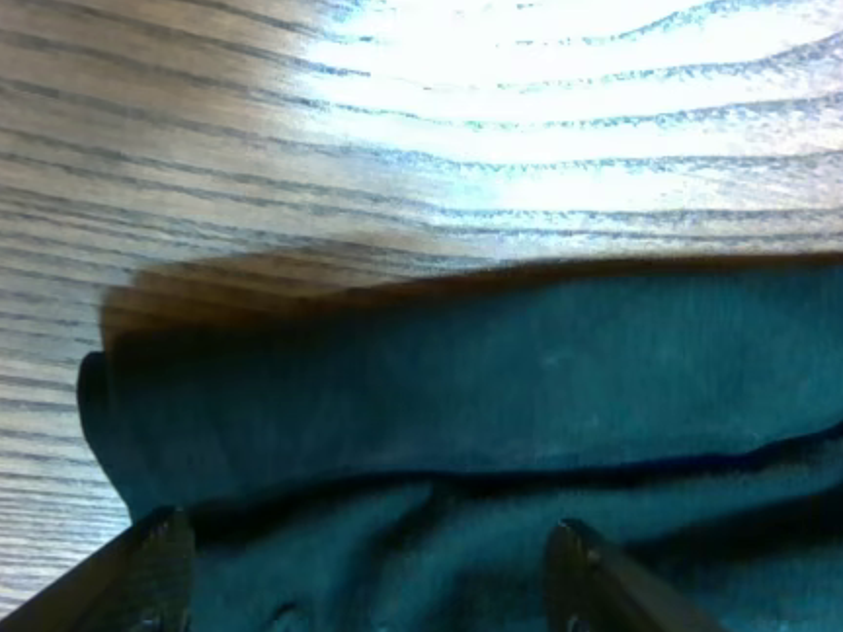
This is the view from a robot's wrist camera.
How big is the gap between the gripper tips and the black fabric at [703, 412]? No need to be exact. Tell me briefly. -> Measured at the fingertips, my distance to the black fabric at [703, 412] is 3 inches.
